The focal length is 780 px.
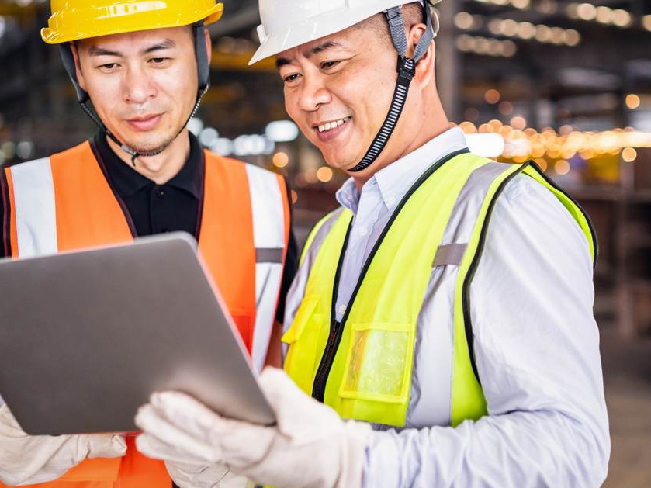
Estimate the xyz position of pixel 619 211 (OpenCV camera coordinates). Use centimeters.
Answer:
(243, -27, 638)

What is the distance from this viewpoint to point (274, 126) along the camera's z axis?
3344cm

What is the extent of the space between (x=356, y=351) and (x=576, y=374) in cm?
38

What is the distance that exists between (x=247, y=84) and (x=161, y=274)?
107 ft

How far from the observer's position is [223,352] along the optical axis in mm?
1028

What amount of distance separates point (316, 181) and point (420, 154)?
9792 millimetres

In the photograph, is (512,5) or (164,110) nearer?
(164,110)

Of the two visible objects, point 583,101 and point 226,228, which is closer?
point 226,228

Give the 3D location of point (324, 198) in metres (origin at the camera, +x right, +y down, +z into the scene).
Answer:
(-0.01, -0.56, 9.63)

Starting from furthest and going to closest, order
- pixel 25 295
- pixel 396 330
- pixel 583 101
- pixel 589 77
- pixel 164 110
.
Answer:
pixel 589 77, pixel 583 101, pixel 164 110, pixel 396 330, pixel 25 295

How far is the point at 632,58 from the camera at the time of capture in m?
24.7

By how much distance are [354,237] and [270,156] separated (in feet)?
39.2

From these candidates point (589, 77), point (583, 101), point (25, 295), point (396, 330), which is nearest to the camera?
point (25, 295)

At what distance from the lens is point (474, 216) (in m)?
1.34

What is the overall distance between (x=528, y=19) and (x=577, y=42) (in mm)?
3907

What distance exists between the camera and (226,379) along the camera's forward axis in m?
1.05

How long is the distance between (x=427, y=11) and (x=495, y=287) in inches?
25.5

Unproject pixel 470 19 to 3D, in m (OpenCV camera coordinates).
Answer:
(4.15, -6.44, 22.12)

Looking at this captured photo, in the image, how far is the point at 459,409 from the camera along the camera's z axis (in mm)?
1304

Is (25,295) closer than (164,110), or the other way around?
(25,295)

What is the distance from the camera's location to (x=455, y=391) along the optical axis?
1305 millimetres

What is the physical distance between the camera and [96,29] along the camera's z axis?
1.72 m

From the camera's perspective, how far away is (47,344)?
1.18 metres
